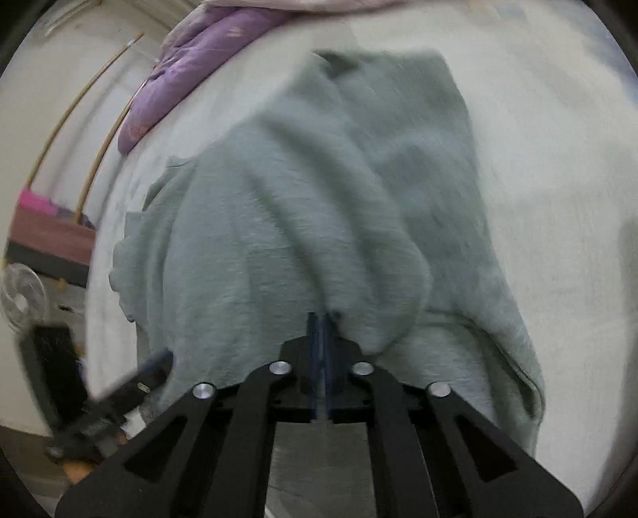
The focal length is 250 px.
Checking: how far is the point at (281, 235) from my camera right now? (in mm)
The camera is 155 millimetres from the point at (281, 235).
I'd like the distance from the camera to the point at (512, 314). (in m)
The depth is 0.096 metres.
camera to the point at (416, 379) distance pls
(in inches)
The camera is 4.3 inches from the point at (416, 379).
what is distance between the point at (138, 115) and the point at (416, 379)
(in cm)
It comes to 94.2 centimetres.
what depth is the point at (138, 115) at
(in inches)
21.0 inches.
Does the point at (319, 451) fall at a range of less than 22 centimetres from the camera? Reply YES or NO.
YES
